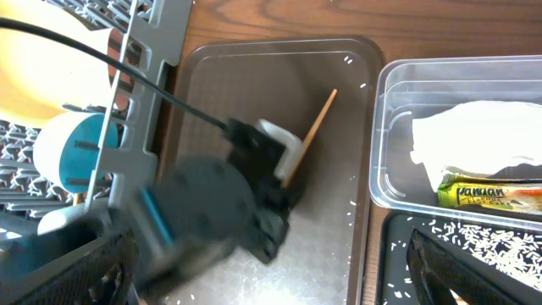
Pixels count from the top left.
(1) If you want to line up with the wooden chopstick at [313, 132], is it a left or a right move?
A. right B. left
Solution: A
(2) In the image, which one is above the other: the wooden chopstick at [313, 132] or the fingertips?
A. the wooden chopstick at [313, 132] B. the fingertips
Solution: A
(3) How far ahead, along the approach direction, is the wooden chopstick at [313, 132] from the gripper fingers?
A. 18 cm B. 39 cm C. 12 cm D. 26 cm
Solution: D
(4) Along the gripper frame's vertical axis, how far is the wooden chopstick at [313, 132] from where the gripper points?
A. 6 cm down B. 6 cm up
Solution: A
